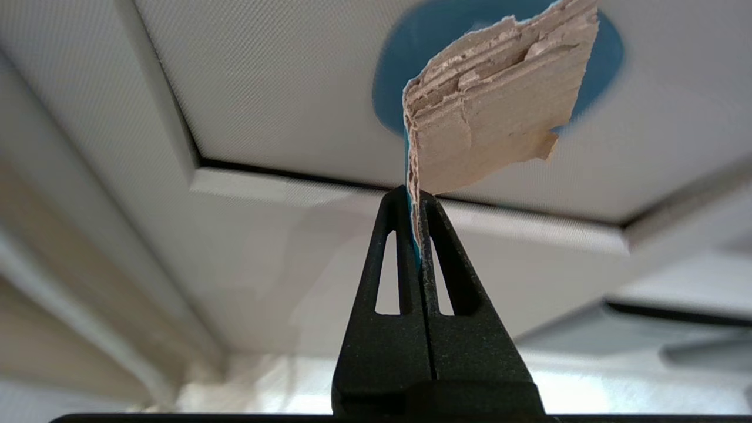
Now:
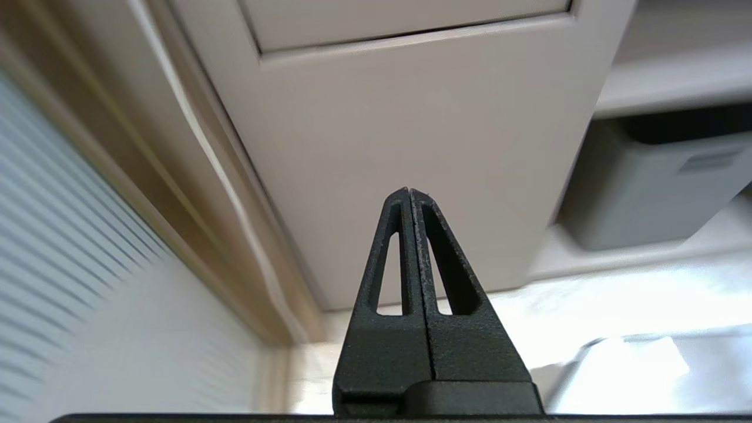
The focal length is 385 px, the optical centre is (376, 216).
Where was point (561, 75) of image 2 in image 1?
[580, 272]
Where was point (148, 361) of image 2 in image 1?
out of view
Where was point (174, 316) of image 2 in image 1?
out of view
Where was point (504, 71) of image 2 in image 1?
[518, 260]
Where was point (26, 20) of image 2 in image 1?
out of view
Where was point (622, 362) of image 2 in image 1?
out of view
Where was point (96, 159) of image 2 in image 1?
out of view
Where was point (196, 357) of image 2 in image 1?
out of view
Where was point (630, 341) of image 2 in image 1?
out of view
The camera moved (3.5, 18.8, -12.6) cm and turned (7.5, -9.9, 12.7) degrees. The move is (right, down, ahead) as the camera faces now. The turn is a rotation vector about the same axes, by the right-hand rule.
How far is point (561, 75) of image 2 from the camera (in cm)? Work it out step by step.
In image 1: (580, 272)
Lens distortion: small
With the camera's turn undone = (580, 272) rotated by (-7.5, 9.9, -12.7) degrees = (695, 273)
Parallax in y = 273 − 75 = 198 px
Pixels from centre = 273 − 216 = 57 px
Depth = (focal length × move down − pixels from centre × move ahead) ÷ parallax = (385 × 18.8 − 57 × (-12.6)) ÷ 198 = (7238 − (-718.2)) ÷ 198 = 7956.2 ÷ 198 = 40.2 cm
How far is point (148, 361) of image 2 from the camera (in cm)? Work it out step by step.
In image 1: out of view, so can't triangulate
Depth by eye ≈ 40.1 cm
